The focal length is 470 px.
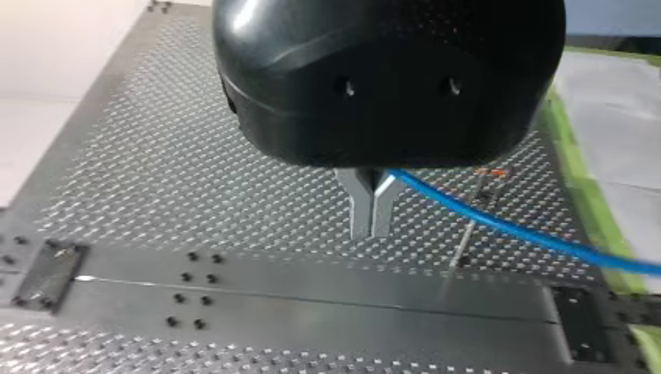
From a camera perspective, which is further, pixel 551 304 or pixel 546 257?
pixel 546 257

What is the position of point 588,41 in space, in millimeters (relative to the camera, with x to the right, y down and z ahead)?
(569, -362, 1070)

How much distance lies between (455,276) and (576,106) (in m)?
0.50

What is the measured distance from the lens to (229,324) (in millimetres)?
532

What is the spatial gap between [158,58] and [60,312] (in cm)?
53.3

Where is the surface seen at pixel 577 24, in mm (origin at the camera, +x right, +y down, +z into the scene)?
(551, -405, 1084)

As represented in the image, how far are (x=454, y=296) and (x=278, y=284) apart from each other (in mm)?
215

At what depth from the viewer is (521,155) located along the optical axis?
30.64 inches

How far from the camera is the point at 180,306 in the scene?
54.2 centimetres

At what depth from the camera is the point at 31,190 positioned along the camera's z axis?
64.4 centimetres

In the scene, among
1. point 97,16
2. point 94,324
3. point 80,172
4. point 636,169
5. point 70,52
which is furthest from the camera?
point 70,52

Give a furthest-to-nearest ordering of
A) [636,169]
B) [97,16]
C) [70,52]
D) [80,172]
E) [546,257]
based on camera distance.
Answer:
[70,52] > [97,16] > [636,169] > [80,172] > [546,257]

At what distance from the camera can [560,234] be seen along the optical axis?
66.3 centimetres

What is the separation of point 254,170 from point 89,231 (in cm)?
23.3

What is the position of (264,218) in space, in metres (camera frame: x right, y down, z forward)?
(-0.097, 0.023, 0.642)

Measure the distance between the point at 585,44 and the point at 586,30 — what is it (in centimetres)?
3.1

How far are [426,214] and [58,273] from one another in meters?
0.47

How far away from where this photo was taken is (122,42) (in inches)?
36.18

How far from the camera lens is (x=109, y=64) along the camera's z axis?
0.86 metres

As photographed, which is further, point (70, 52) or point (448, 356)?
point (70, 52)

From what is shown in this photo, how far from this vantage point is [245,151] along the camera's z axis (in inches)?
28.76

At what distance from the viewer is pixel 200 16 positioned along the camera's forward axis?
1.01 metres

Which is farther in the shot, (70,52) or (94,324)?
(70,52)
